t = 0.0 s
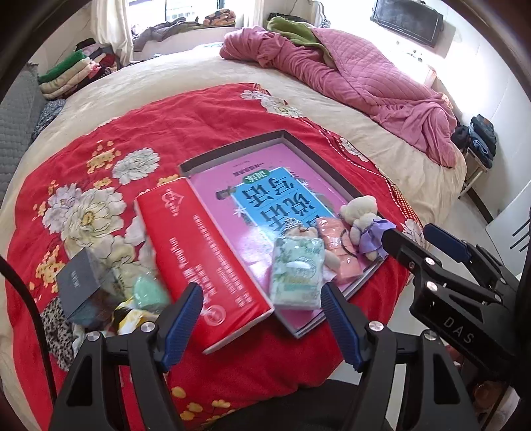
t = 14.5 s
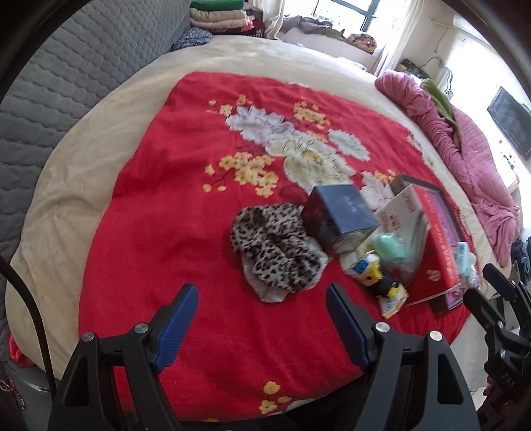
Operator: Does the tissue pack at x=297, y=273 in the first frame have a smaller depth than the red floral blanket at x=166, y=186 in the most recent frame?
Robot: yes
